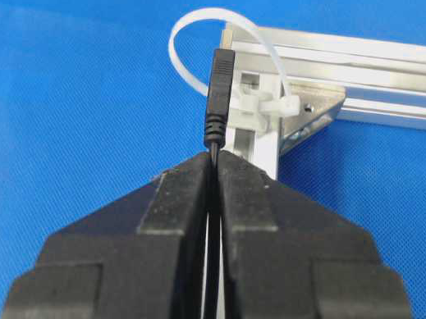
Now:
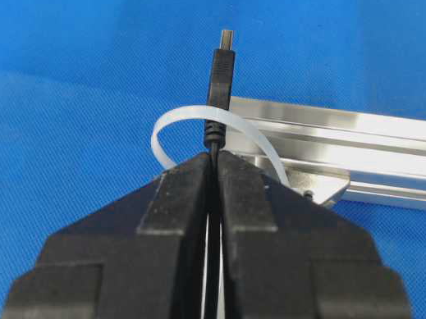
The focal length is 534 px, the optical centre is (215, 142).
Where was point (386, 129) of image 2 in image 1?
[378, 51]
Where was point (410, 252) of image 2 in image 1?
[399, 163]
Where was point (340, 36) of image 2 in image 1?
out of view
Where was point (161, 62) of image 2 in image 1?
[173, 1]
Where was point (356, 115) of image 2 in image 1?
[351, 39]
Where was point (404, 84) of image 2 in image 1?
[395, 20]
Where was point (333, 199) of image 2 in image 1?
[330, 114]
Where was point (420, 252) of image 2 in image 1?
[408, 162]
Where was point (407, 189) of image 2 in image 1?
[396, 105]
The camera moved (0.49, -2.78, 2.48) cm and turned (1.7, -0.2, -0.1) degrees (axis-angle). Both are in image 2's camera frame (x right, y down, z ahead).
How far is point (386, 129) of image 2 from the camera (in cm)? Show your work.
In image 1: (378, 51)
Lens distortion: small
With the camera's turn undone = (378, 51) rotated by (-1.7, 0.2, 0.1) degrees = (379, 67)
Disparity in y = 67 − 129 = -62 px
Pixels from centre = 67 − 142 = -75 px
Depth = (focal length × move down − pixels from centre × move ahead) ÷ disparity = (534 × (-2.78) − (-75) × 2.48) ÷ (-62) = (-1484.52 − (-186)) ÷ (-62) = -1298.52 ÷ (-62) = 20.9 cm
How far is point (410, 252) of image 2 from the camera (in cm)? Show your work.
In image 1: (399, 163)
Lens distortion: small
With the camera's turn undone = (399, 163) rotated by (-1.7, 0.2, 0.1) degrees = (401, 179)
Disparity in y = 179 − 252 = -73 px
Pixels from centre = 179 − 142 = 37 px
Depth = (focal length × move down − pixels from centre × move ahead) ÷ disparity = (534 × (-2.78) − 37 × 2.48) ÷ (-73) = (-1484.52 − 91.76) ÷ (-73) = -1576.28 ÷ (-73) = 21.6 cm
